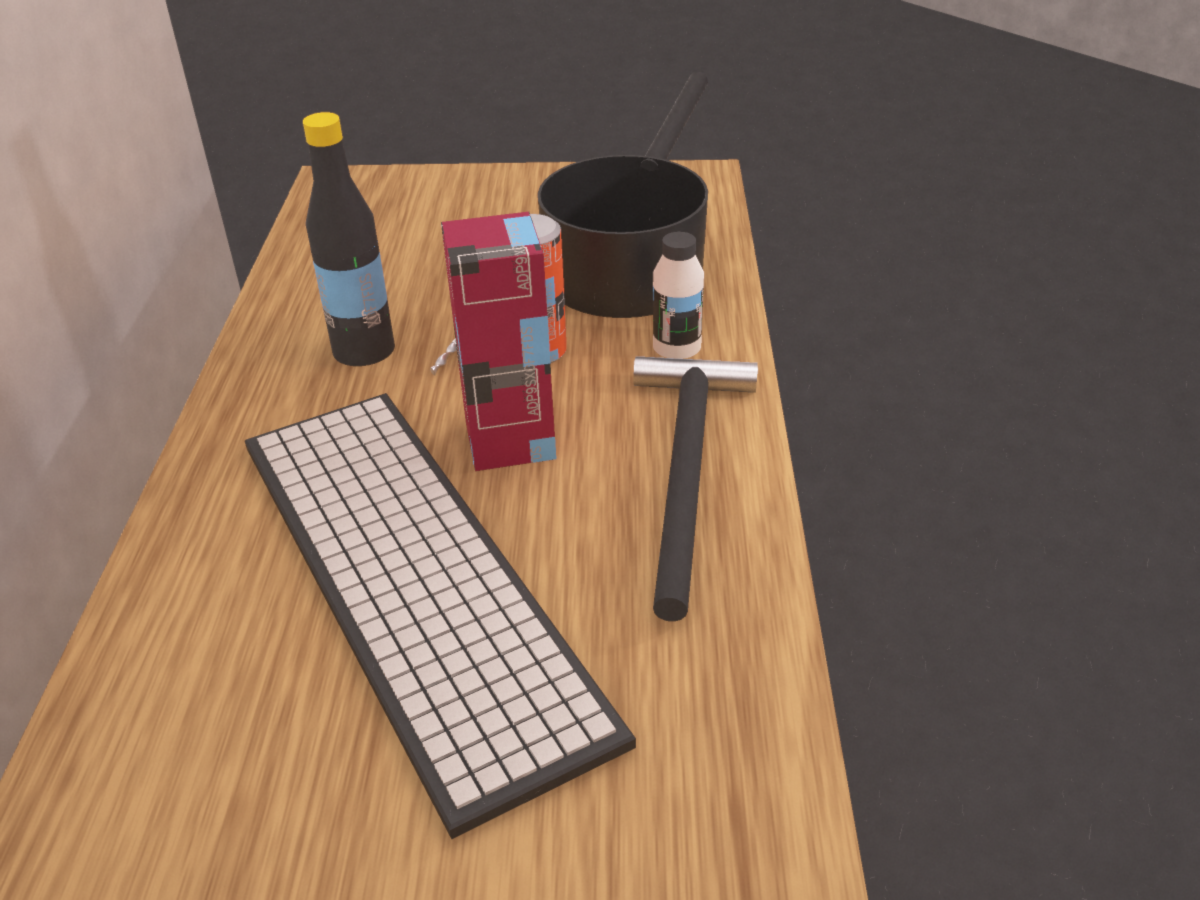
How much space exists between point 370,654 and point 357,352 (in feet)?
1.22

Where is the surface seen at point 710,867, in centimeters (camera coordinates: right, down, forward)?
(6.5, 24.6, 67.4)

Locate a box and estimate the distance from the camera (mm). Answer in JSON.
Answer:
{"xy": [501, 338], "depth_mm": 880}

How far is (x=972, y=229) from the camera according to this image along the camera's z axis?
2.79m

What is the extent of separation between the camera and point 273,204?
2983 millimetres

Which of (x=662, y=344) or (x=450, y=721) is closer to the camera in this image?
(x=450, y=721)

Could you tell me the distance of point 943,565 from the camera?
1.91 metres

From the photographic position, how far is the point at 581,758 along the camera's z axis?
0.72 metres

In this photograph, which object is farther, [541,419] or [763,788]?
[541,419]

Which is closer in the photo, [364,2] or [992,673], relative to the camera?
[992,673]

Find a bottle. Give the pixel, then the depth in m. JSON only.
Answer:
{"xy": [345, 251], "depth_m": 1.004}

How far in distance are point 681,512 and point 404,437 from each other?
25.3 cm

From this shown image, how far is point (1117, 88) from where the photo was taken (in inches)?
135.23

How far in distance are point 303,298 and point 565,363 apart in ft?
0.98

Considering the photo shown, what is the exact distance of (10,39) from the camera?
3.208 ft

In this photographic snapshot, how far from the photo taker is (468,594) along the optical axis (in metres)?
0.83

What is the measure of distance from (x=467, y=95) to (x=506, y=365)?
2828 mm

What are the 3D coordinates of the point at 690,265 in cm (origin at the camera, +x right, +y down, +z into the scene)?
(8.1, -16.5, 102.5)

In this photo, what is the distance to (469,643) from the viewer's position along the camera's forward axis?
79.0 cm
